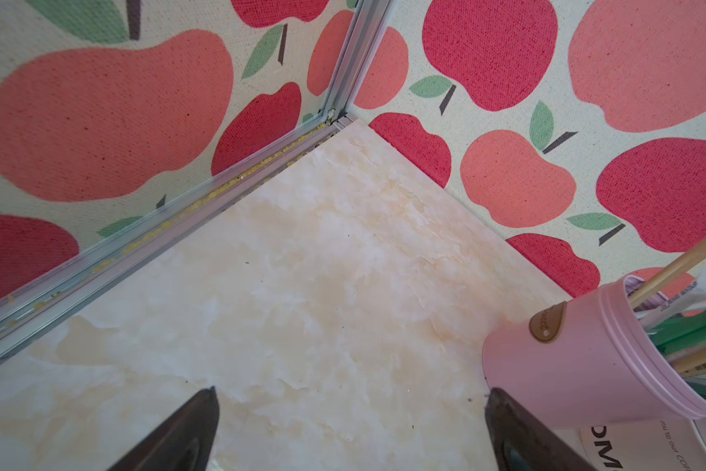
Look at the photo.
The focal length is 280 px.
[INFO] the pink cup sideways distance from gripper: Right by 21.2 cm.
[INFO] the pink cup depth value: 23.5 cm.
